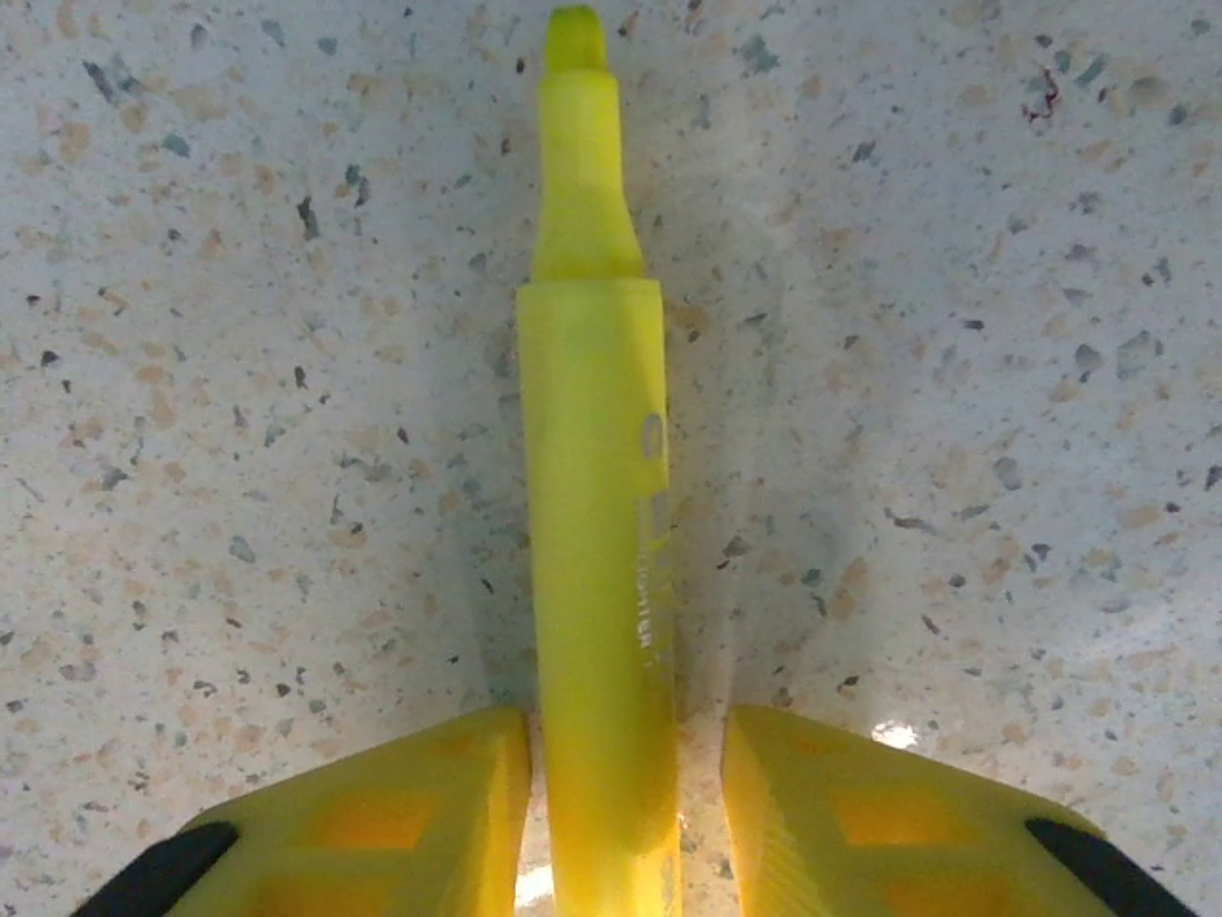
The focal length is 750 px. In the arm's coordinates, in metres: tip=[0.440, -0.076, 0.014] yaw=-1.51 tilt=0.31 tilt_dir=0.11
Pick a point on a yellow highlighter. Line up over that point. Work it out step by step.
Yellow highlighter: at (598, 574)
Where the gripper would land: (624, 744)
Offset right in the picture: about -0.002 m
Offset up in the picture: about 0.026 m
Picture right, in the arm's axes = (cos(yaw), sin(yaw)) = (cos(-1.51), sin(-1.51)) = (0.061, -0.998)
Picture up, in the arm's axes = (-sin(yaw), cos(yaw)) = (0.998, 0.061)
Move = offset right * picture right + offset up * picture up = -0.002 * (0.061, -0.998) + 0.026 * (0.998, 0.061) = (0.026, 0.004) m
Goal = tip + move = (0.440, -0.076) + (0.026, 0.004) = (0.466, -0.072) m
Distance to move = sqrt(0.026^2 + 0.004^2) = 0.026 m
Lined up to begin with (within 0.02 m)? 0.026 >= 0.02, so no
